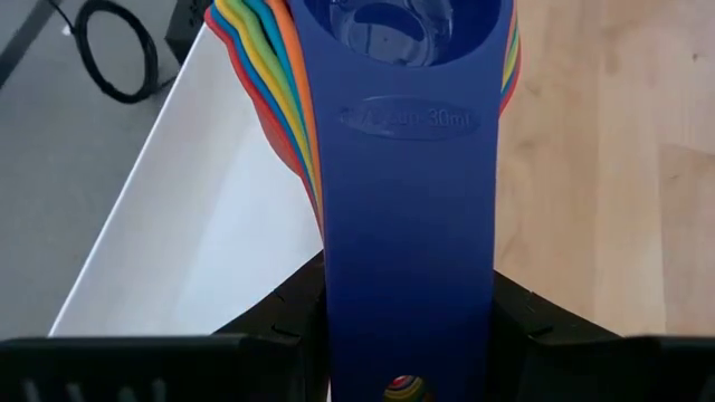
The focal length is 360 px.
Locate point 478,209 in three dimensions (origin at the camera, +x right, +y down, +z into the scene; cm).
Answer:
(2.3, 0.1, 7.0)

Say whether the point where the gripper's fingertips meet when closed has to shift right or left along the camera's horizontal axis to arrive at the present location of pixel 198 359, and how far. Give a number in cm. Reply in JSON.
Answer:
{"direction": "left", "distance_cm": 2.6}

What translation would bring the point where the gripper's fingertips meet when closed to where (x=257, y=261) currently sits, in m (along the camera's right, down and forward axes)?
(-0.074, 0.017, 0.115)

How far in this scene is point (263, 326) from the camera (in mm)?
61

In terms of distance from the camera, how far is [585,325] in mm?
62

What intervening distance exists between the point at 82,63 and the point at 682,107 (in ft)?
5.445

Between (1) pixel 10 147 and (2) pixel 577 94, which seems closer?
(2) pixel 577 94

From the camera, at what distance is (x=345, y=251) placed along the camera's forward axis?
0.070 m

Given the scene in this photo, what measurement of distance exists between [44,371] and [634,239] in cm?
30.3

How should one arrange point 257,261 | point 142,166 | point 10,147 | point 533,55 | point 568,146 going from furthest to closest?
1. point 10,147
2. point 533,55
3. point 568,146
4. point 257,261
5. point 142,166

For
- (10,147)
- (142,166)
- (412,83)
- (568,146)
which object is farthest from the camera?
(10,147)

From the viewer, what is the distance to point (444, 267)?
0.071 m

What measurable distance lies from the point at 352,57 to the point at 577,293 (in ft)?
0.761

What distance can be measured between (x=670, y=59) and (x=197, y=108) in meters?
0.370

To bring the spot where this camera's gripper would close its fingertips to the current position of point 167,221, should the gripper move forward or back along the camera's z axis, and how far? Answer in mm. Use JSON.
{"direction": "forward", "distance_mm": 78}

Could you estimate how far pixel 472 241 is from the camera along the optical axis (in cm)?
7.1

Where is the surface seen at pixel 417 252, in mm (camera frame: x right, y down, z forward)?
(11, 10, 71)

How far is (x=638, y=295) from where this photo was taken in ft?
0.763

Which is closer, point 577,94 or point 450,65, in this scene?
point 450,65

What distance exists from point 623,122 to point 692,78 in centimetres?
8.2

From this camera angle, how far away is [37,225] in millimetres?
1104

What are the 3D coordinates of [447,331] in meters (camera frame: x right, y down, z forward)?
(0.018, 0.026, 0.073)

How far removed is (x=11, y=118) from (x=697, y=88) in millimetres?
1723

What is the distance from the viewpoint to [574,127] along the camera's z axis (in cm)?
27.2

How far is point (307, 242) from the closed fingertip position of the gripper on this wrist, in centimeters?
12.8

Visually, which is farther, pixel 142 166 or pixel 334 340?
pixel 142 166

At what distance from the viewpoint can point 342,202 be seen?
0.069 metres
